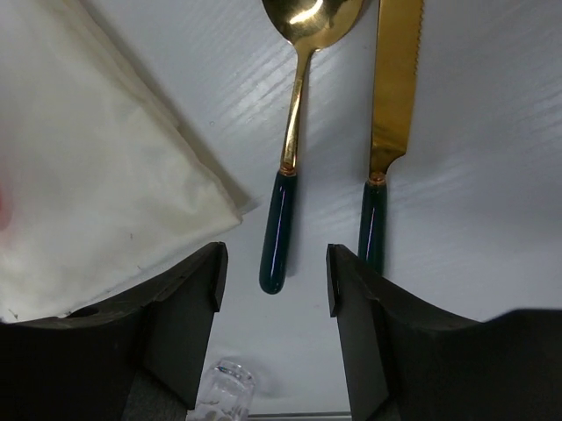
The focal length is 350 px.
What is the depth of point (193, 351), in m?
0.110
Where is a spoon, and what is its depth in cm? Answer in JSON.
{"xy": [311, 24], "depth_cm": 13.1}
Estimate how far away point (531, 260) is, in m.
0.156
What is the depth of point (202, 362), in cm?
12.2
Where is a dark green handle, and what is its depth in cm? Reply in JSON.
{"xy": [277, 230], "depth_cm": 18.6}
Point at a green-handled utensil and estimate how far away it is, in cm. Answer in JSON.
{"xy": [399, 30], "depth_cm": 12.3}
